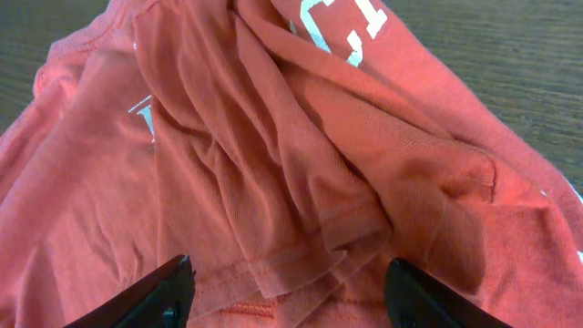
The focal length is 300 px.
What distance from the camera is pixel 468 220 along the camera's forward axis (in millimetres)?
92

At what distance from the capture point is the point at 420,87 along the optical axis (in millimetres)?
109

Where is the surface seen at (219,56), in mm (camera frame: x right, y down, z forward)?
(-31, -47, 132)

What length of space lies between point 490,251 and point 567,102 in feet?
0.241

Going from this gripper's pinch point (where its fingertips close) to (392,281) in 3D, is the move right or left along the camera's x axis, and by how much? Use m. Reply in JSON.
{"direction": "right", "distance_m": 0.032}

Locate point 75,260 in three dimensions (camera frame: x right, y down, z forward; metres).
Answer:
(-0.123, 0.056, 0.168)

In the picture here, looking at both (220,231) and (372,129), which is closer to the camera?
(372,129)

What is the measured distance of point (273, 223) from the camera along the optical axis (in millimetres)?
117

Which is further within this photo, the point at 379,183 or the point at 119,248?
the point at 119,248

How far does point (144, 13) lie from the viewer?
16.1 cm

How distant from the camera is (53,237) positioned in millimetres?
177

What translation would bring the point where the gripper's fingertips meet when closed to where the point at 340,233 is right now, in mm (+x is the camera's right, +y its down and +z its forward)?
(18, -10, 10)

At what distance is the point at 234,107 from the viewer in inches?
5.17

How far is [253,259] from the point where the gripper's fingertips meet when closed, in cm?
2.7

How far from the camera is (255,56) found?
0.126 meters

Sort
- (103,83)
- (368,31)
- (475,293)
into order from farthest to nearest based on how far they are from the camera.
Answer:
(103,83) → (368,31) → (475,293)

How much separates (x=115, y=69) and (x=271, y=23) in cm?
10.3

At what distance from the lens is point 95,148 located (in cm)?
17.1

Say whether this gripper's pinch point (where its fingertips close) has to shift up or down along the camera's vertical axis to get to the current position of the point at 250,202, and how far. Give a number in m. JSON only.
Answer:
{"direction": "up", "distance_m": 0.018}

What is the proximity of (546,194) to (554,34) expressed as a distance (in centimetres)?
7.9

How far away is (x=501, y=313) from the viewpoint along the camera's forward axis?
0.317 feet

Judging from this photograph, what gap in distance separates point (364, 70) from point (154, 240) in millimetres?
131

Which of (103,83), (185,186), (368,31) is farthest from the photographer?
(103,83)

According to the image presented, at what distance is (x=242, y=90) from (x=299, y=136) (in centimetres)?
3.6

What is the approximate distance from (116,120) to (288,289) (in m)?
0.138

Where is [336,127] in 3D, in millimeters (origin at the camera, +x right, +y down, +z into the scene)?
(17, -13, 108)
